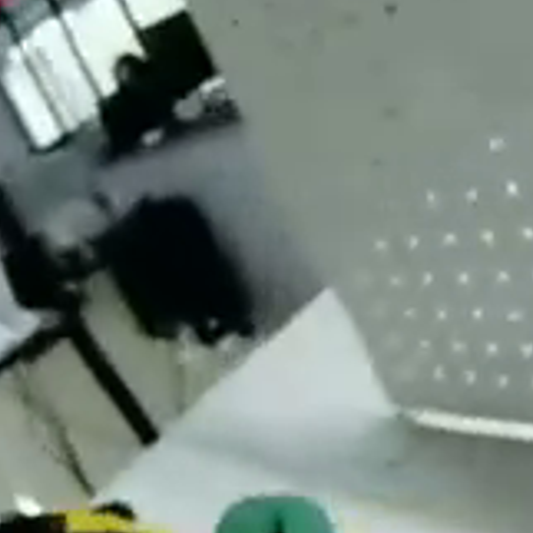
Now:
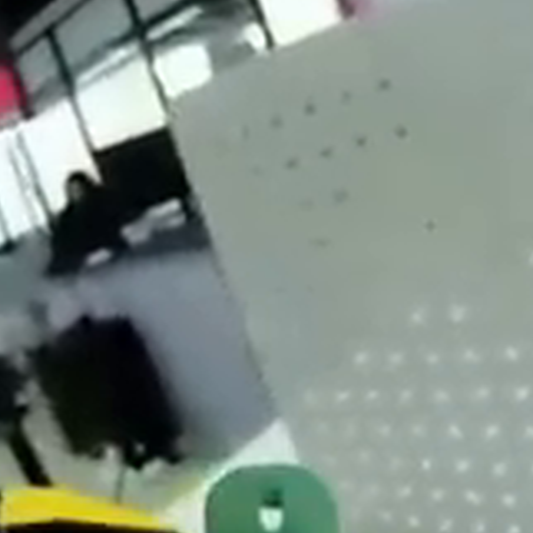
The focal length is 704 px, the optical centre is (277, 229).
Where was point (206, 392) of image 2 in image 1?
[276, 261]
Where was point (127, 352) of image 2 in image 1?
[192, 230]
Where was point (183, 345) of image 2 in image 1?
[246, 217]
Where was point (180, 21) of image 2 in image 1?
out of view
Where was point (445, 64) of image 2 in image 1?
out of view
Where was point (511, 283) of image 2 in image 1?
out of view
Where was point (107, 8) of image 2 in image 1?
out of view
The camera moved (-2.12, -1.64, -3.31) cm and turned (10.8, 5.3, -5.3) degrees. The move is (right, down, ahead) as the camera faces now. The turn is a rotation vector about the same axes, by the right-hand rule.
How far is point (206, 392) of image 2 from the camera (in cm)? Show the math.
In image 1: (276, 261)
Lens distortion: small
Without the rotation = (276, 261) rotated by (-10.8, -5.3, 5.3) degrees = (200, 394)
Shift in x = 200 − 206 = -6 px, too small to triangulate
Depth ≈ 273.8 cm
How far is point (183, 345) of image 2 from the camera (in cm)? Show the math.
In image 1: (246, 217)
Lens distortion: small
Without the rotation = (246, 217) rotated by (-10.8, -5.3, 5.3) degrees = (174, 345)
Shift in x = 174 − 183 = -9 px, too small to triangulate
Depth ≈ 272.3 cm
